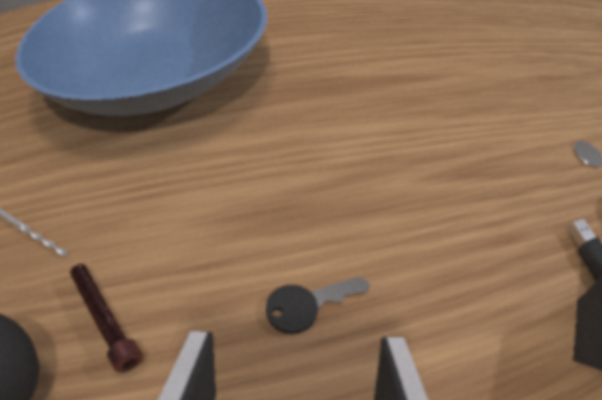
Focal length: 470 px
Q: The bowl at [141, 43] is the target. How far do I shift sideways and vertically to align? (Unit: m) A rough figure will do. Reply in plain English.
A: Jog 0.10 meters to the left and 0.12 meters up.
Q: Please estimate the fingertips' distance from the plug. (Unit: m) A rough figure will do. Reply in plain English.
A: The plug is 0.15 meters away.
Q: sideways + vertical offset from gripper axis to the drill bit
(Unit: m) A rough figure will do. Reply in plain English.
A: Move 0.12 meters to the left and 0.02 meters up.
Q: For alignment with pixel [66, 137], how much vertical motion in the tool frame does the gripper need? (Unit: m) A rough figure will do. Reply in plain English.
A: About 0.06 meters up.
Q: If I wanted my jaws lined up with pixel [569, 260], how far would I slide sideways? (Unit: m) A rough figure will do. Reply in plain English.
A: I'd say 0.13 meters to the right.
